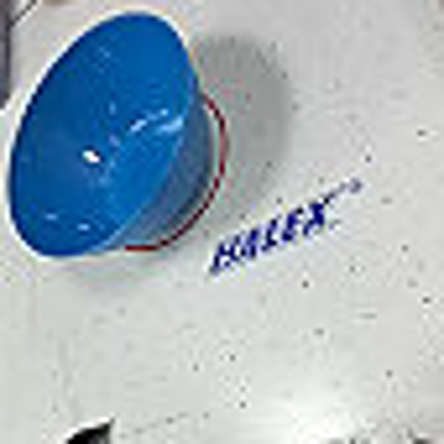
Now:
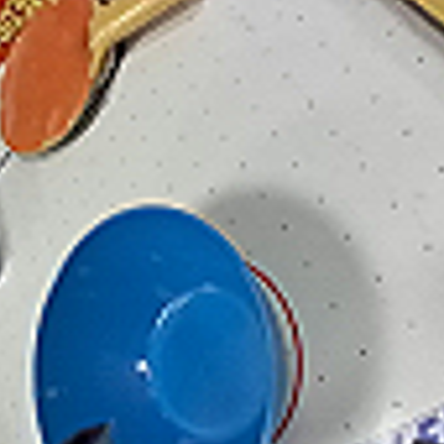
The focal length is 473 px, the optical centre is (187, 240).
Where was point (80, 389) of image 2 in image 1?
[48, 171]
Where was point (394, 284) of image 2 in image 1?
[305, 112]
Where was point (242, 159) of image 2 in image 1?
[224, 12]
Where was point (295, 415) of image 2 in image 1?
[207, 210]
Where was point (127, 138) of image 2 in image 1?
out of view
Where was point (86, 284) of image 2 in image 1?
[70, 86]
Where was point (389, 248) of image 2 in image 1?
[310, 84]
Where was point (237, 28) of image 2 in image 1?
out of view
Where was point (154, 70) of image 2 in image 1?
out of view
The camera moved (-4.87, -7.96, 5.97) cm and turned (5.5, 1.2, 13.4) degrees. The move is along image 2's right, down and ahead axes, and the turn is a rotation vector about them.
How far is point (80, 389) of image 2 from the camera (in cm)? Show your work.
Same point in image 1: (48, 171)
Lens distortion: small
Corrected for the turn = (48, 171) rotated by (-5.5, -1.2, -13.4) degrees = (31, 251)
Parallax in y = 251 - 389 = -138 px
Pixels from centre = 251 - 240 = 11 px
Depth = (focal length * move down - pixels from centre * move ahead) / parallax = (473 * (-7.96) - 11 * 5.97) / (-138) = (-3765.08 - 65.67) / (-138) = -3830.75 / (-138) = 27.8 cm
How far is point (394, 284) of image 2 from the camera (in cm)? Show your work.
Same point in image 1: (305, 112)
Lens distortion: small
Corrected for the turn = (305, 112) rotated by (-5.5, -1.2, -13.4) degrees = (265, 138)
Parallax in y = 138 - 284 = -146 px
Pixels from centre = 138 - 240 = -102 px
Depth = (focal length * move down - pixels from centre * move ahead) / parallax = (473 * (-7.96) - (-102) * 5.97) / (-146) = (-3765.08 - (-608.94)) / (-146) = -3156.14 / (-146) = 21.6 cm
